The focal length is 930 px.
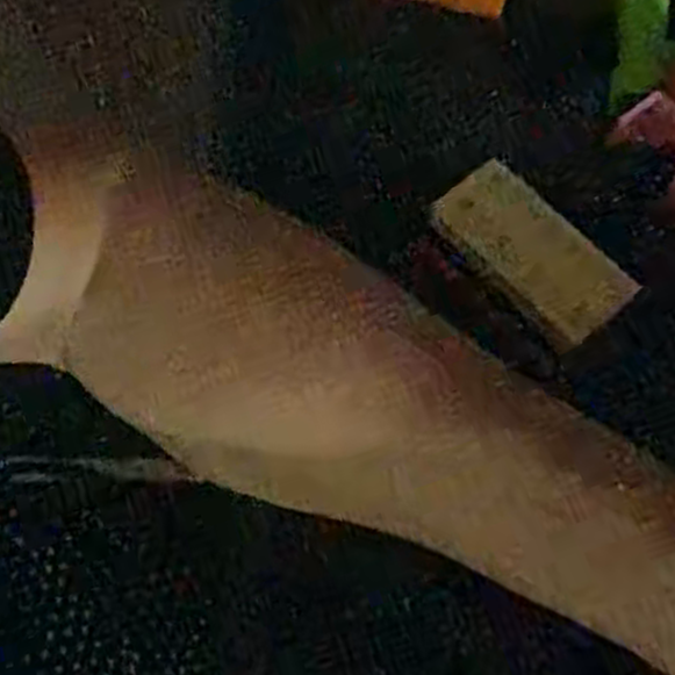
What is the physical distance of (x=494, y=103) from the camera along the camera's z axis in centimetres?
44.3

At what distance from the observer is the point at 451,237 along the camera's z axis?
31.9cm

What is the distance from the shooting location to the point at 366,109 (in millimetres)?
436

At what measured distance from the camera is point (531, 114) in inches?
17.61

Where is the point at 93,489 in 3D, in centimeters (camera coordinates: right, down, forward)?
(-8.6, 5.3, 33.2)

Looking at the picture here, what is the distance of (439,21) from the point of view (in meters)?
0.417

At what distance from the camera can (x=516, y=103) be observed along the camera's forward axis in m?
0.445

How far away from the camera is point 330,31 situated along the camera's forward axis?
1.334 feet

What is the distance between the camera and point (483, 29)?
1.400 ft

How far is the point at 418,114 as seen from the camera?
0.442 meters

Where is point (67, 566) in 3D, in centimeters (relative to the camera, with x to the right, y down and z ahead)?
(-9.6, 8.1, 33.8)
